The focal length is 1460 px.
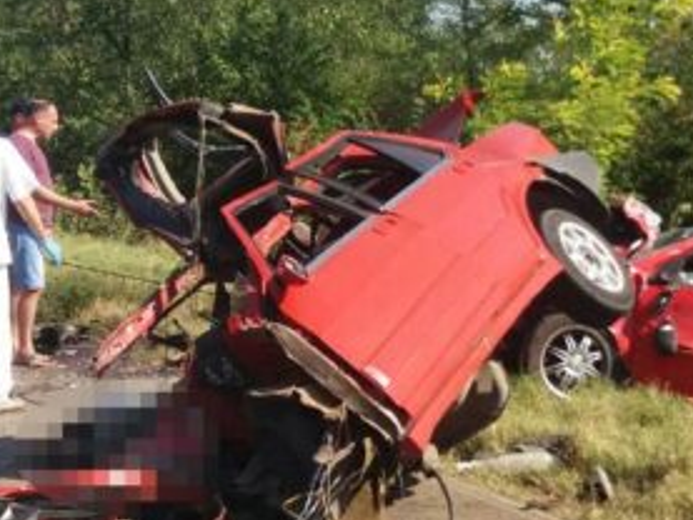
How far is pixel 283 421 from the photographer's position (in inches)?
224

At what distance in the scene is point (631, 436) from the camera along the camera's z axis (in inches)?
305

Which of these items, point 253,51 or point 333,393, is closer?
point 333,393

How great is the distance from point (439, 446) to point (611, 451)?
4.05 ft

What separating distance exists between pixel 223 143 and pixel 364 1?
974 inches

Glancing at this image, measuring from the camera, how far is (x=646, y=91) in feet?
43.4

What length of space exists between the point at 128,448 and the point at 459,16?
25.1 meters

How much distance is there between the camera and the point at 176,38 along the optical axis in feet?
102

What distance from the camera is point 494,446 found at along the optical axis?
26.8 feet

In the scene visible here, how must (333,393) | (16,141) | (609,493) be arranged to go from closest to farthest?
(333,393)
(609,493)
(16,141)

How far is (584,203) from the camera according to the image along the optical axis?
291 inches

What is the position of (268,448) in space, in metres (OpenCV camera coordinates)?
(-0.30, 0.74, 5.81)

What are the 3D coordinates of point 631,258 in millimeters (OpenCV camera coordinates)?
(2058, -7, 10384)

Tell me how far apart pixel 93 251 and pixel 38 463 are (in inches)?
508

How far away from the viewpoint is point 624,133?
1295cm

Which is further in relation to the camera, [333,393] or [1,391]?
[1,391]

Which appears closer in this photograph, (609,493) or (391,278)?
(391,278)

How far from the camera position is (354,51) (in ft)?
98.0

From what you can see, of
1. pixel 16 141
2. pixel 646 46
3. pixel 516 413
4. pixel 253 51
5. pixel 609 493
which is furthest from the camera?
pixel 253 51

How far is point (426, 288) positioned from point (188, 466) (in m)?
1.18

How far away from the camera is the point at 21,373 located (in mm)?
10663

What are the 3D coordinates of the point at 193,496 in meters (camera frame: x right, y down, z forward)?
(-0.60, 0.93, 5.89)

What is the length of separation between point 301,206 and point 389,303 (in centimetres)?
98
